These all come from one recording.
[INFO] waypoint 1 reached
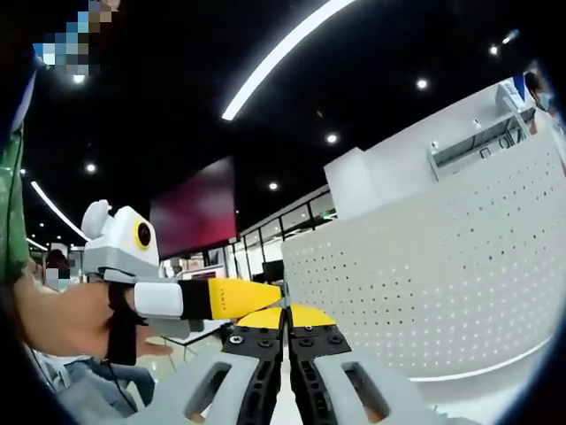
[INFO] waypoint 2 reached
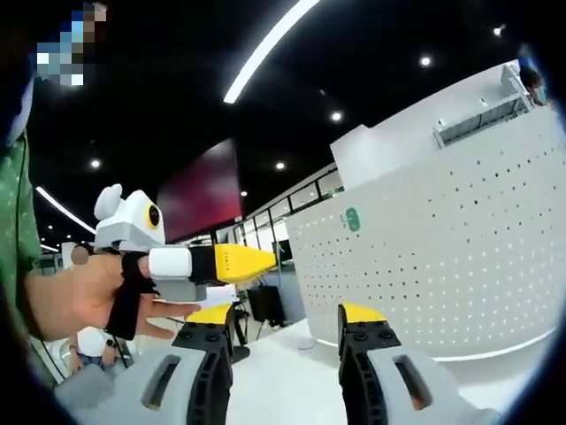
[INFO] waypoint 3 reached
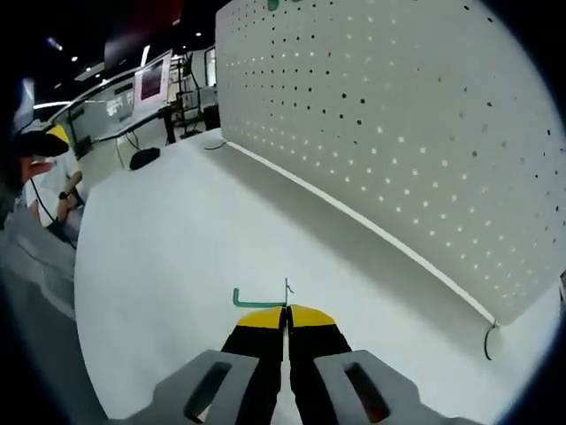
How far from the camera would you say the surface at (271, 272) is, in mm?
190 millimetres.
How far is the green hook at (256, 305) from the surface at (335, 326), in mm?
106 millimetres.
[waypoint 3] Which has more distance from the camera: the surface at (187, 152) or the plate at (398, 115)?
The surface at (187, 152).
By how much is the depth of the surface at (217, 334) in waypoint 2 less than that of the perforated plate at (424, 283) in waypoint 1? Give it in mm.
159 millimetres.
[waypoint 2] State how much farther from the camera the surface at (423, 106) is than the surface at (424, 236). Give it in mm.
1530 millimetres.
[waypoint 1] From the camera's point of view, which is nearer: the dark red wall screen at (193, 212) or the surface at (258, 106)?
The dark red wall screen at (193, 212).
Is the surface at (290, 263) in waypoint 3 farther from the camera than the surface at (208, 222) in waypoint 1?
No.
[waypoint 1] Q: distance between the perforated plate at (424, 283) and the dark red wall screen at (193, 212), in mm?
802 millimetres.
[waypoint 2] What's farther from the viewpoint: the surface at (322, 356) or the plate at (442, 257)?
The surface at (322, 356).
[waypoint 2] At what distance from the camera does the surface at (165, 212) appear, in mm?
831 millimetres.
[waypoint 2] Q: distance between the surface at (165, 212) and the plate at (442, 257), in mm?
1071 millimetres.
